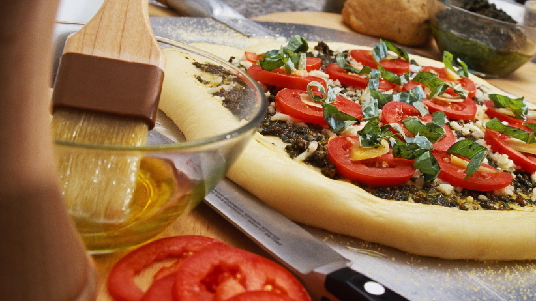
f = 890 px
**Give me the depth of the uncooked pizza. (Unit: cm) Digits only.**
67.2

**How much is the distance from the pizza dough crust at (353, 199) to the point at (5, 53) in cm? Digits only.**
30.9

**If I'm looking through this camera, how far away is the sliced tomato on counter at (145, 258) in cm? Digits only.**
51.7

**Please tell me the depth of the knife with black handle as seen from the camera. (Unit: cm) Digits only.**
53.7

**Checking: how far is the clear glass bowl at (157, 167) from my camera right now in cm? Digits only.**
48.2

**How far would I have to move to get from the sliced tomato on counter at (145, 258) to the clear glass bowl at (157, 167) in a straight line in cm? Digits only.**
6.7

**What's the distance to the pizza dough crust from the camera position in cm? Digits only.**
61.5

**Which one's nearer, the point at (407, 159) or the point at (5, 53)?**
point at (5, 53)

